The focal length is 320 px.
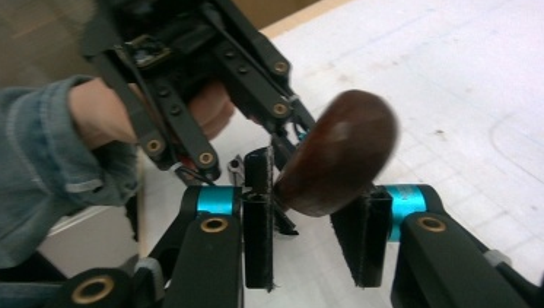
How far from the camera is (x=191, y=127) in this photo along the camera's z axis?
135mm

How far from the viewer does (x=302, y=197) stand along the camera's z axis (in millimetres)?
83

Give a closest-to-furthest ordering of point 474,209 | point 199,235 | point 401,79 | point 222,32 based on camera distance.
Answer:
point 199,235 → point 222,32 → point 474,209 → point 401,79

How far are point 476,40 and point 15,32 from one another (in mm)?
1909

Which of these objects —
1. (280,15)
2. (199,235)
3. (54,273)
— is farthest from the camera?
(280,15)

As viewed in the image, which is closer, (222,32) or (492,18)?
(222,32)

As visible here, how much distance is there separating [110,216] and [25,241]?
121.5 centimetres

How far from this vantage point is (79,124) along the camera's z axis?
23.0cm

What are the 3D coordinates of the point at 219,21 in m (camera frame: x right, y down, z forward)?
(-0.025, -0.063, 0.153)

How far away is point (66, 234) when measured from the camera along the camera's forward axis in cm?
137.5

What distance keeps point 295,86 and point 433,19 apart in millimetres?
181

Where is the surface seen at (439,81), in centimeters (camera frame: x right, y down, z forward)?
(15.6, -6.8, 29.5)

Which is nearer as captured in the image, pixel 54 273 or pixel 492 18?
pixel 492 18

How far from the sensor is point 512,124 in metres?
0.24

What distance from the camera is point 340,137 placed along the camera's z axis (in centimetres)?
7.0

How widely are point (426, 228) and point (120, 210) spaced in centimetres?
149.8

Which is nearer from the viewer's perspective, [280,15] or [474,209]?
[474,209]

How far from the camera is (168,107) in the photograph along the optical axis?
0.14m

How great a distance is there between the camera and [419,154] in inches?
9.63

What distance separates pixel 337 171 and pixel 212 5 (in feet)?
0.39

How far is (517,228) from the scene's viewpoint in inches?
7.24

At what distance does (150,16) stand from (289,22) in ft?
1.43

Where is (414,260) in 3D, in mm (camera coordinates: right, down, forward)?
(28, 21, 61)
